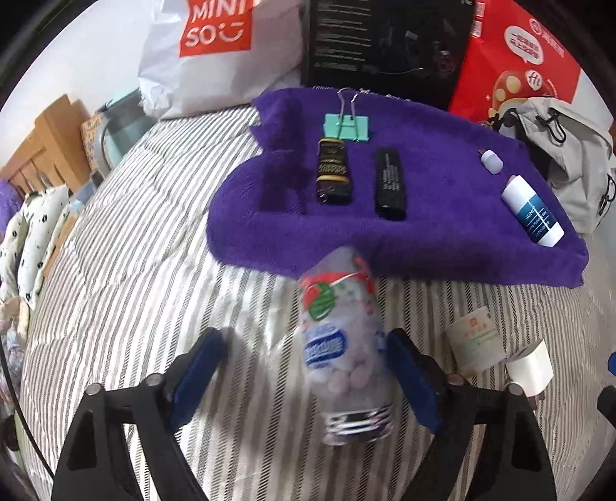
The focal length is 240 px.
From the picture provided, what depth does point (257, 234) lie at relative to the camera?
11.2 centimetres

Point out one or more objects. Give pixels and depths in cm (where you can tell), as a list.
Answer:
- purple towel (424, 239): 10.6 cm
- small lilac case (492, 161): 18.6 cm
- clear plastic candy bottle (343, 347)
- white-and-blue bottle (533, 215)
- teal binder clip (346, 125): 19.1 cm
- wooden headboard (42, 143)

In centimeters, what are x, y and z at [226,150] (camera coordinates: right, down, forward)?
(-7.6, -11.4, 20.2)

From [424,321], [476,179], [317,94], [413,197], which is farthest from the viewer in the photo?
[317,94]

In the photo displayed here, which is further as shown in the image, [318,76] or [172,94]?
[318,76]

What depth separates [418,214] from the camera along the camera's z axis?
15.3 centimetres

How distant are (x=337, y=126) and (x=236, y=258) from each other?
6.19 inches

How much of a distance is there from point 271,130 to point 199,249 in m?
0.099

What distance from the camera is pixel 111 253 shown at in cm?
14.2

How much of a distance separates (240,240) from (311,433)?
0.102 m

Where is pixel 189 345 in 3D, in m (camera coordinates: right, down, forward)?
(-0.062, 0.042, 0.112)

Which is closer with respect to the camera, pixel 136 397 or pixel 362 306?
pixel 136 397

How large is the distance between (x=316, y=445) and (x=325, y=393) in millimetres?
35

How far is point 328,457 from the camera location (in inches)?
3.34

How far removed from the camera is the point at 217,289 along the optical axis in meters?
0.131

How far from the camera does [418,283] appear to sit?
0.433 ft

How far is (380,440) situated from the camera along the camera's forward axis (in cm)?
8.8

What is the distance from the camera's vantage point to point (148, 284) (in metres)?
0.130
